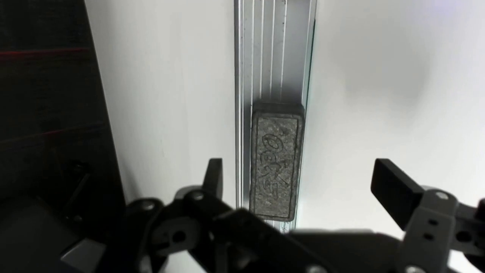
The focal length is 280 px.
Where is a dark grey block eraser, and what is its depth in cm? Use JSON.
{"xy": [278, 118], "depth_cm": 25.5}
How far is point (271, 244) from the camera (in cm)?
8.1
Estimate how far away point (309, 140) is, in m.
0.302
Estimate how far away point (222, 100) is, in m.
0.414
